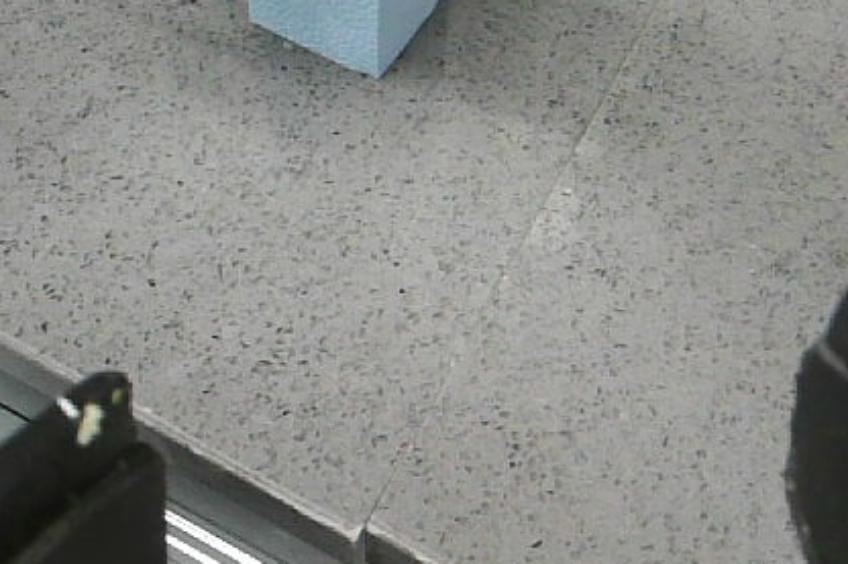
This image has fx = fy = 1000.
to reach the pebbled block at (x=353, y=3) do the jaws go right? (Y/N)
N
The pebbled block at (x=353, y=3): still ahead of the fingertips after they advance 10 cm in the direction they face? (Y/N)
Y
